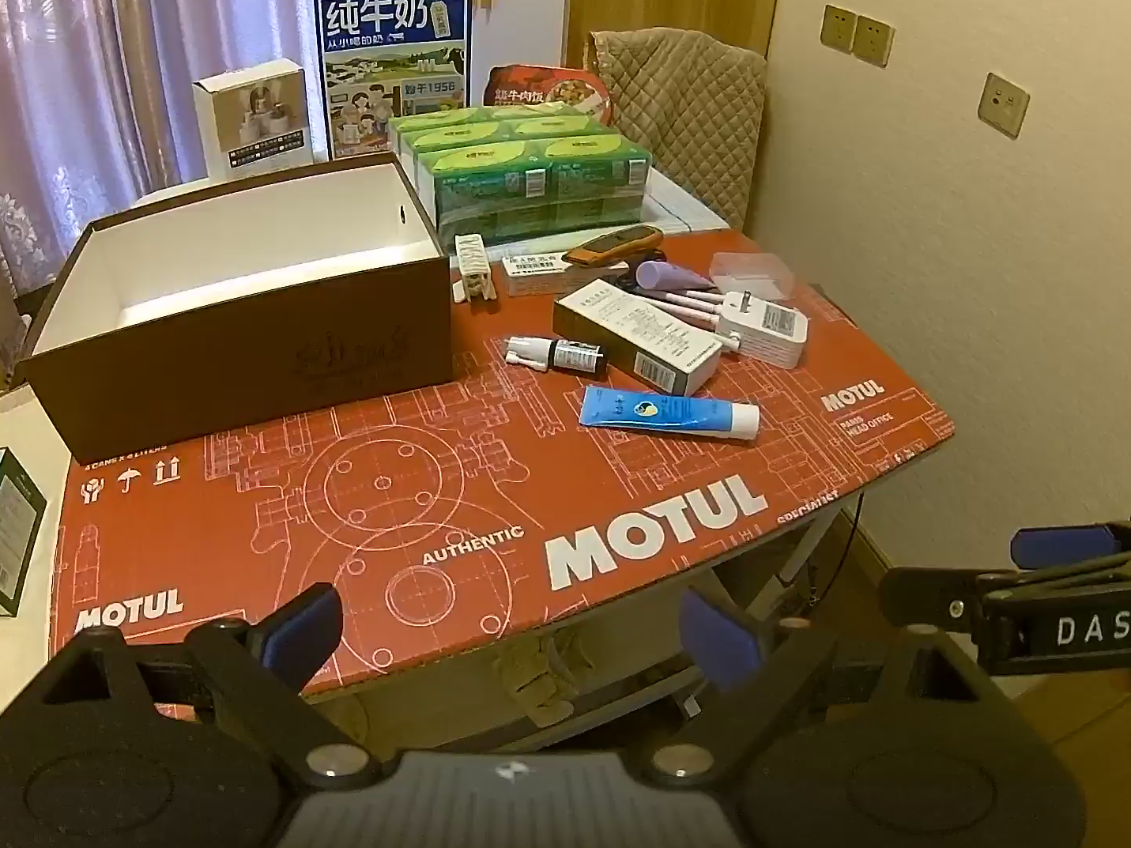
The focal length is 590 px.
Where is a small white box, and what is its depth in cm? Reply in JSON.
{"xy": [256, 119], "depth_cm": 64.0}
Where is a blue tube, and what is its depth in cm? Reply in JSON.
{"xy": [667, 412], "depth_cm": 45.6}
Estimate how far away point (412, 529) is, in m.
0.390
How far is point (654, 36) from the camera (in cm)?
86.2
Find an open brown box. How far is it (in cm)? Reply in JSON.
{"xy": [244, 333], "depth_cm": 38.7}
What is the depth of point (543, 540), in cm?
38.6
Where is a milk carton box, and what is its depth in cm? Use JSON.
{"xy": [394, 64], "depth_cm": 72.5}
